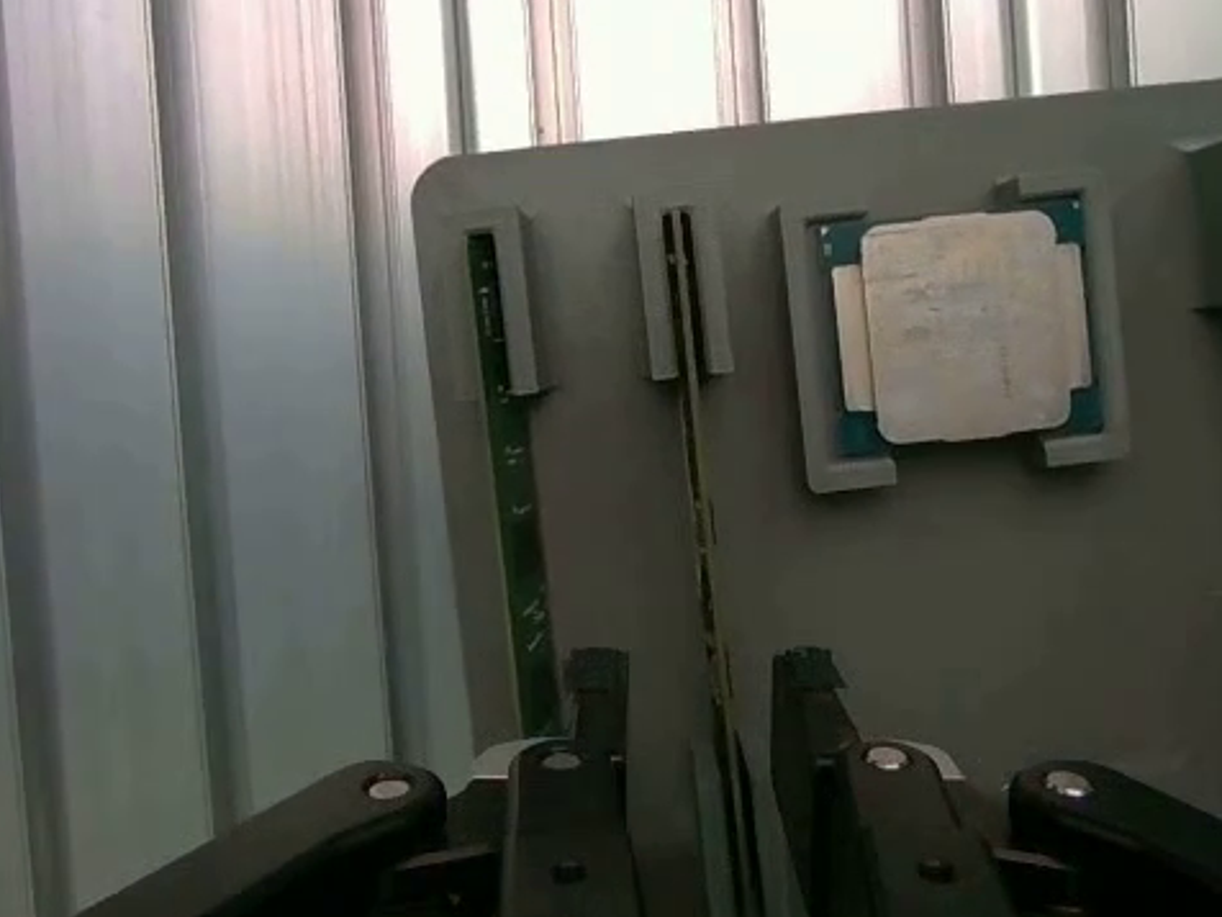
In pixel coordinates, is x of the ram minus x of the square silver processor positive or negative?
Negative
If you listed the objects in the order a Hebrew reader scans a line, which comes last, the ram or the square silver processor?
The ram
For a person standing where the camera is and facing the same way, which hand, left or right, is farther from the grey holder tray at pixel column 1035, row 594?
Left
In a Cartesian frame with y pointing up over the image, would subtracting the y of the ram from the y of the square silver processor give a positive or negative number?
Positive
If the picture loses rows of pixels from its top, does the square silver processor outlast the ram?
No
